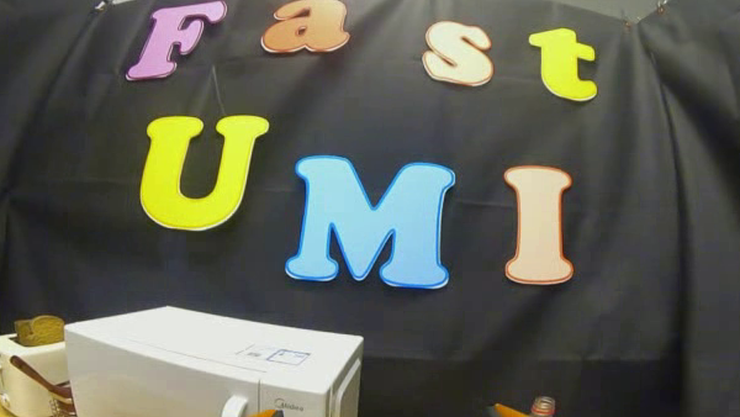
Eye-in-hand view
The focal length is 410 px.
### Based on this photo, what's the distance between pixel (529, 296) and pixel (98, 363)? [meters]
Close to 0.779 m.

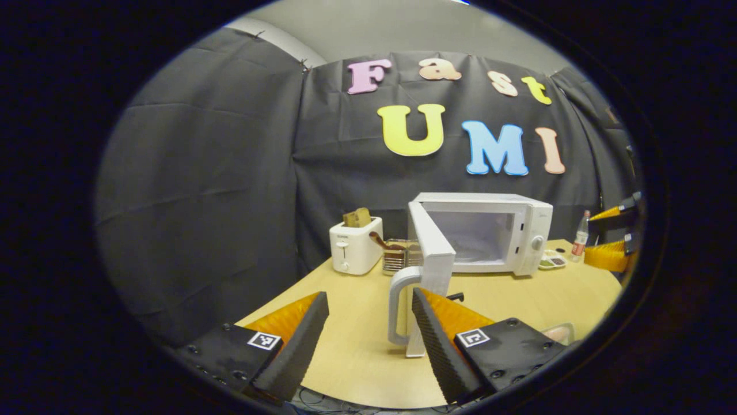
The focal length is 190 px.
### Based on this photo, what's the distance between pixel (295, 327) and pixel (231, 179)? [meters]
Close to 0.756 m.

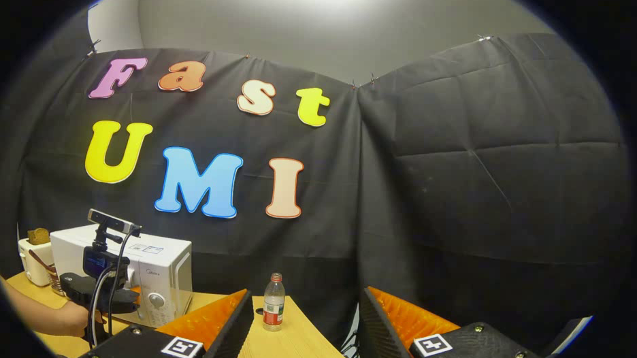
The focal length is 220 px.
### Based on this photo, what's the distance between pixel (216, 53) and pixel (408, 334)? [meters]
Close to 1.391 m.

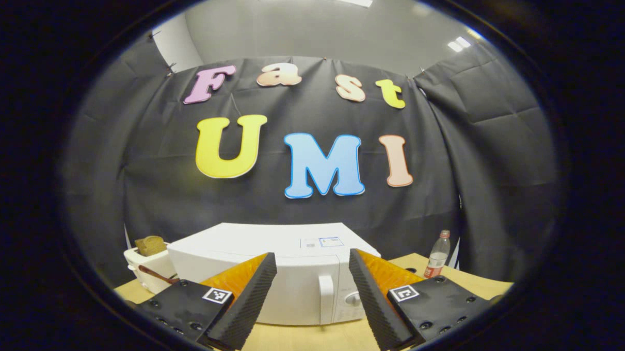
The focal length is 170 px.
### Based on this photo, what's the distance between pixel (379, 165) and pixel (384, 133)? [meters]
Close to 0.234 m.

